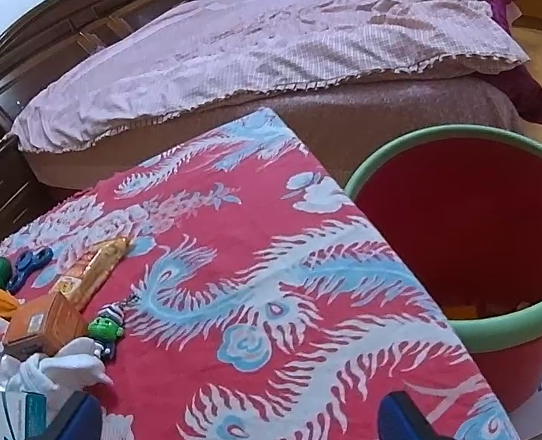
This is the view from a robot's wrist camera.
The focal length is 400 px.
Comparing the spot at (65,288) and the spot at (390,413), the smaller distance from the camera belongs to the spot at (390,413).
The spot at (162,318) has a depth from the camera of 0.272m.
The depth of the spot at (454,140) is 0.377m.
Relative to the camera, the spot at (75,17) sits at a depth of 2.057m.
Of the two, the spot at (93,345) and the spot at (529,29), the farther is the spot at (529,29).
